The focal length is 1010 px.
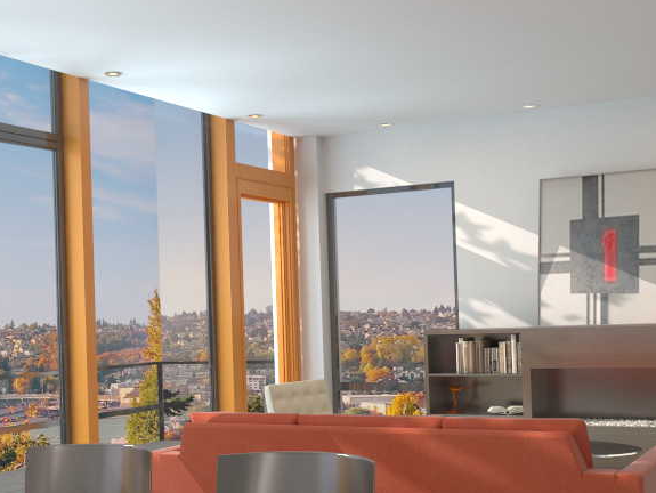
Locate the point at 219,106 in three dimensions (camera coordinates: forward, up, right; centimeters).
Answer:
(874, 119, -93)

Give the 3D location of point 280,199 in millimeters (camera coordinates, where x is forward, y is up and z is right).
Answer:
(10048, 466, -474)

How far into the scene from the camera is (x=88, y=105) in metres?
7.60

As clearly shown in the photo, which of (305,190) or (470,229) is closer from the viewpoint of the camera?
(470,229)

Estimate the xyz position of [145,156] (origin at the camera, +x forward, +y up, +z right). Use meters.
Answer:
(8.49, 0.75, -1.52)

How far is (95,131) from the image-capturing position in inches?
313

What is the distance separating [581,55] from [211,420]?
399cm

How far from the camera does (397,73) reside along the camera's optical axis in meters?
7.76

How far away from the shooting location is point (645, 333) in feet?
26.8

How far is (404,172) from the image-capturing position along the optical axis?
9.98 metres

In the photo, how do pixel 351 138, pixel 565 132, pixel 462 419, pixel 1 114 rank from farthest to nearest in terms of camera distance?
1. pixel 351 138
2. pixel 565 132
3. pixel 1 114
4. pixel 462 419

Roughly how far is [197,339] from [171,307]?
47 centimetres

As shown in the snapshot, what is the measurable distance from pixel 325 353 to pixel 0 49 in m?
4.73

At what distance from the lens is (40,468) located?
306 cm

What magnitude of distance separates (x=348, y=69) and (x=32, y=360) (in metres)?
3.12

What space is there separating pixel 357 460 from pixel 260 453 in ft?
0.98

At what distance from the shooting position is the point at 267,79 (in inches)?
307

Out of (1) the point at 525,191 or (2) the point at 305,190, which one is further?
(2) the point at 305,190

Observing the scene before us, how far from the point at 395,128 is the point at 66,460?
7350 mm

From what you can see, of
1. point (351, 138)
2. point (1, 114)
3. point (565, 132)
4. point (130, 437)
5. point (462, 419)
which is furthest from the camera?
point (351, 138)

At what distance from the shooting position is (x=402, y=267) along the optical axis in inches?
395

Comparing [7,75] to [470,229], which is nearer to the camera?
[7,75]

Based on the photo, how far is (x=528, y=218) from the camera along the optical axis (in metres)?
9.38
